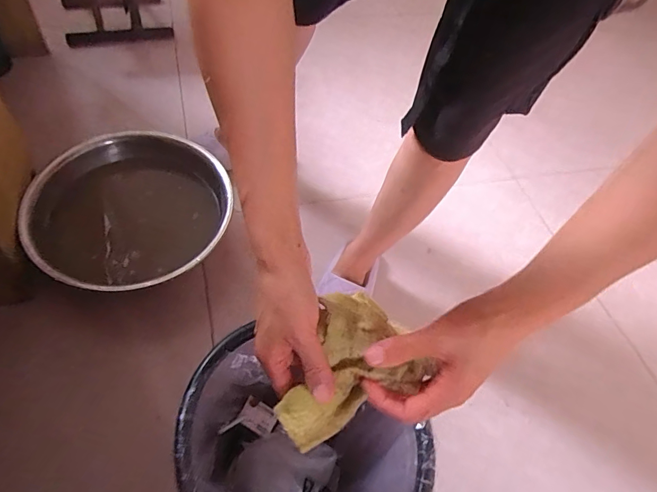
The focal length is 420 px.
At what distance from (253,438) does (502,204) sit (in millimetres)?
808

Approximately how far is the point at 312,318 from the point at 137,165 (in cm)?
69.0

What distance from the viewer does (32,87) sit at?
1064 mm

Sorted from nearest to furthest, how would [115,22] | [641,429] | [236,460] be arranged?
[236,460], [641,429], [115,22]

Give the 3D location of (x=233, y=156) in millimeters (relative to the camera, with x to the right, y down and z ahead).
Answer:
(-71, -67, 303)

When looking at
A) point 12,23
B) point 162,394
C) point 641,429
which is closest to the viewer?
point 162,394

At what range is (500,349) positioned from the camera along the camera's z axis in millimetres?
306

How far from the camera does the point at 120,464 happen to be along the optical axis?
2.060 feet

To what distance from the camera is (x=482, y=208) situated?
3.435 ft

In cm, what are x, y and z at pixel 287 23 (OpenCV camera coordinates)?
(-3.1, -16.1, 29.8)

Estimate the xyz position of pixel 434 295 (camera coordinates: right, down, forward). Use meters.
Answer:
(0.211, 0.098, 0.891)

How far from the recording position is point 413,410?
32.0 centimetres

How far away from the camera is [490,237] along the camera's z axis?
39.26 inches

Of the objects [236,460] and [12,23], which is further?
[12,23]

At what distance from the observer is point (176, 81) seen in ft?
3.632

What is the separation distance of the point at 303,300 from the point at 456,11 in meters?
0.343

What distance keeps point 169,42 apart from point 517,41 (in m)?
1.065

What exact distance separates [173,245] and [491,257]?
0.671 meters

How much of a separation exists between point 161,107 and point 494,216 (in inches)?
34.83

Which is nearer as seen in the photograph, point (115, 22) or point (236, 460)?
point (236, 460)

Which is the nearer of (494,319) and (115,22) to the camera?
(494,319)

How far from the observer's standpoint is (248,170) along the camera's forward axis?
30.1 cm

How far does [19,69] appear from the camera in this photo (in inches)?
40.16
